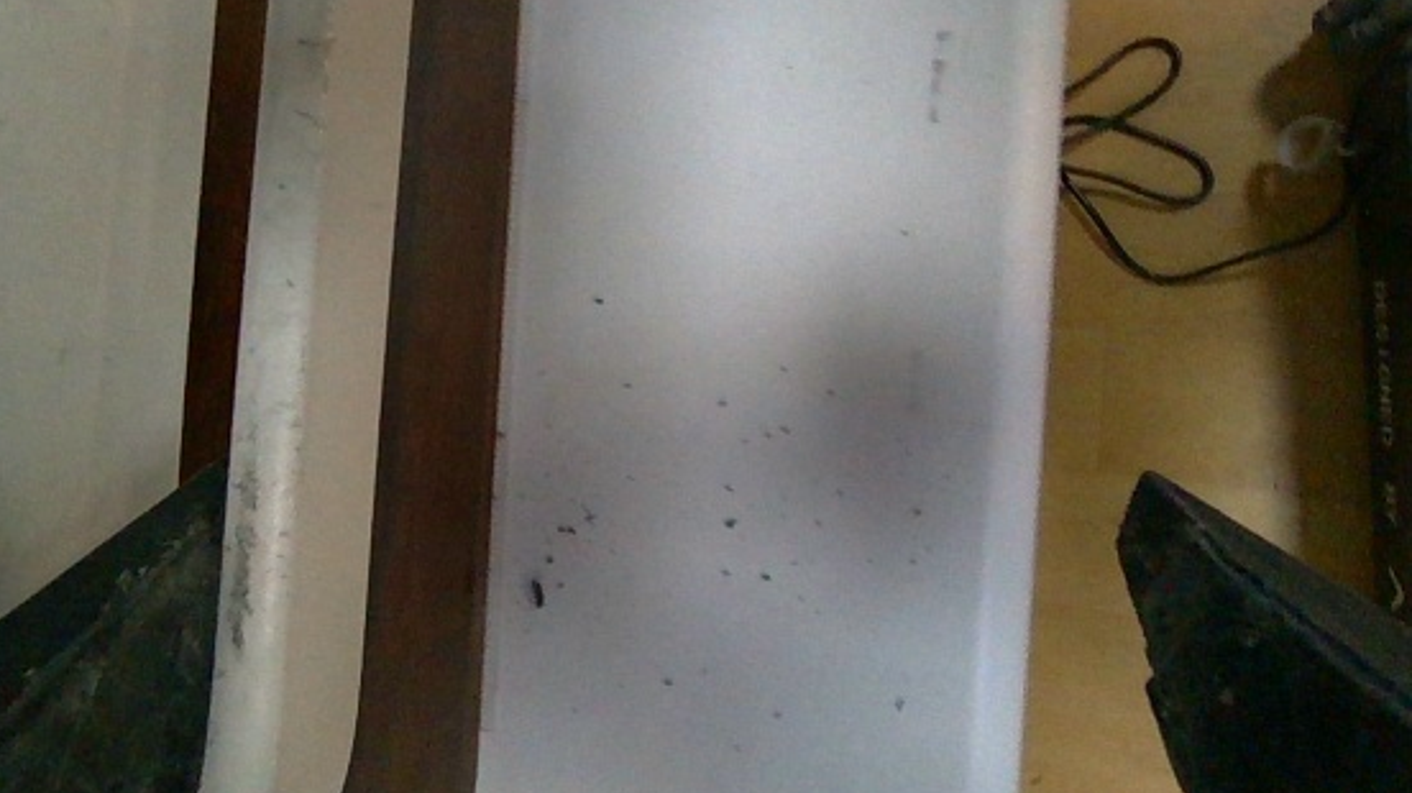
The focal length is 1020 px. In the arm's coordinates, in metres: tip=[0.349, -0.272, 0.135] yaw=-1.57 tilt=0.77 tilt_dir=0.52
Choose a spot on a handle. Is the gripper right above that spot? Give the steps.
Handle: pixel (310, 326)
Going straight down, the gripper lands at: (897, 470)
Error right in the picture ≈ -0.025 m
Error up in the picture ≈ 0.015 m
Picture right, in the arm's axes = (cos(yaw), sin(yaw)) = (cos(-1.57), sin(-1.57)) = (0.001, -1.000)
Picture up, in the arm's axes = (-sin(yaw), cos(yaw)) = (1.000, 0.001)
Move = error right · picture right + error up · picture up = -0.025 · (0.001, -1.000) + 0.015 · (1.000, 0.001) = (0.015, 0.025) m
Goal = tip + move = (0.349, -0.272) + (0.015, 0.025) = (0.364, -0.247) m
Length of the move = √(0.015² + 0.025²) = 0.029 m
Lined up (within 0.02 m)? 0.029 ≥ 0.02, so no
